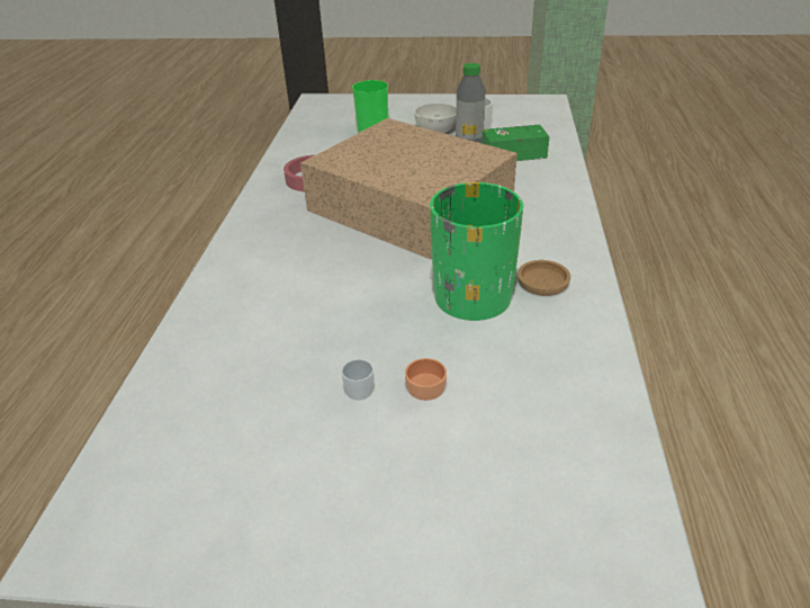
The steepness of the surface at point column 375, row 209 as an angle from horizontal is 90 degrees.
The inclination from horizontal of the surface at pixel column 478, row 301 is 86 degrees.
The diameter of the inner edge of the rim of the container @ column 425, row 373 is 4.1 cm.
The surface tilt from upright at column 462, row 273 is 2 degrees.
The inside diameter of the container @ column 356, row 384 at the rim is 3.2 cm.
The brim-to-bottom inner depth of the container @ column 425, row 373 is 2.0 cm.
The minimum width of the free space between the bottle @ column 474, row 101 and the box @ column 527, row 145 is 2.4 cm.
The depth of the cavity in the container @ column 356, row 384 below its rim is 2.8 cm.
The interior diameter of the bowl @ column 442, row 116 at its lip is 8.0 cm.
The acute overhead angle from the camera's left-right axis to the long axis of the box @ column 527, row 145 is 8 degrees.
